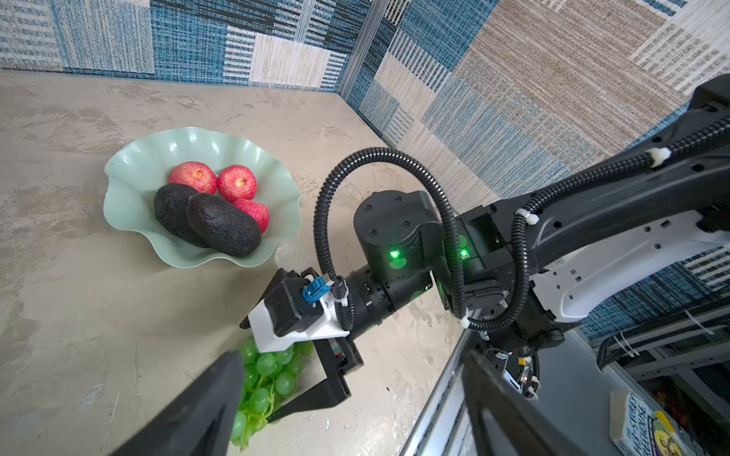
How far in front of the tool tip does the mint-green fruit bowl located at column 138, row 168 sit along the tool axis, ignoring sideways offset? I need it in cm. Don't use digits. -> twenty-five centimetres
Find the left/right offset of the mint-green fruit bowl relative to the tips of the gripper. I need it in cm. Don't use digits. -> left twenty-six centimetres
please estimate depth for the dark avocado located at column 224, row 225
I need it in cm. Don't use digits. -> twenty-nine centimetres
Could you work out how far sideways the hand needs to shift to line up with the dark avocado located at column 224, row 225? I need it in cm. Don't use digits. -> left fourteen centimetres
